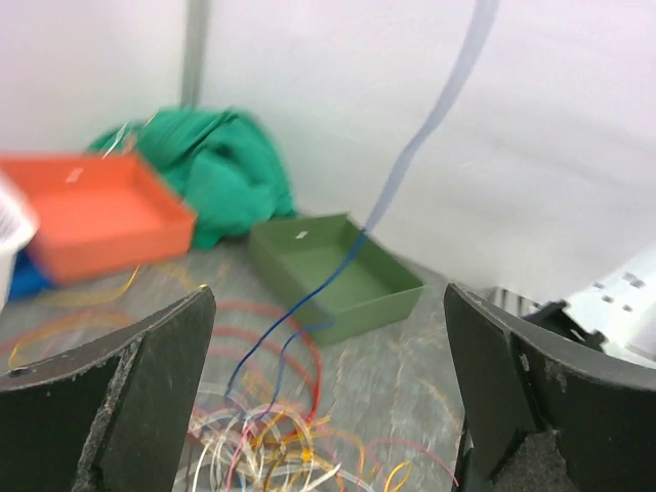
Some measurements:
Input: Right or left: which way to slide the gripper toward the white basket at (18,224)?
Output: left
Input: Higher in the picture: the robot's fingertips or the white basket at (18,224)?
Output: the white basket at (18,224)
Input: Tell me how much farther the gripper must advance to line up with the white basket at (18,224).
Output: 15.9 cm
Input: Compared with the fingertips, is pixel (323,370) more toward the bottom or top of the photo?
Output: bottom
